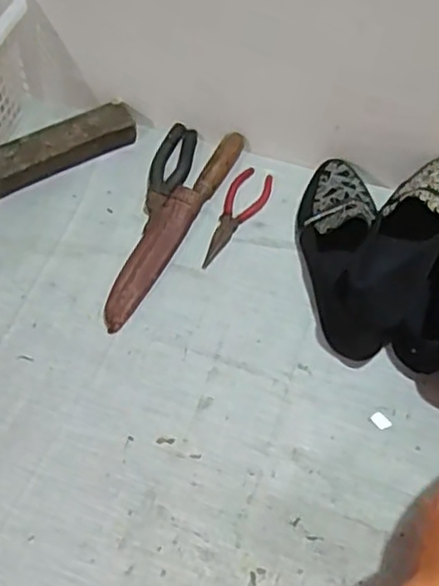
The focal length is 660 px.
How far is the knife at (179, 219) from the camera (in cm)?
75.2
